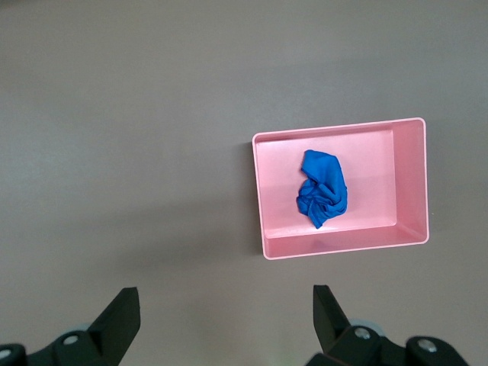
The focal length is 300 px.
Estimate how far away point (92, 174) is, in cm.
63.8
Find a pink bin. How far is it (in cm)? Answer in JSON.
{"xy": [343, 245], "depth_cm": 58.9}
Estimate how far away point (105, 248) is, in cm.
65.8
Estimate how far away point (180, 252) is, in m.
0.66
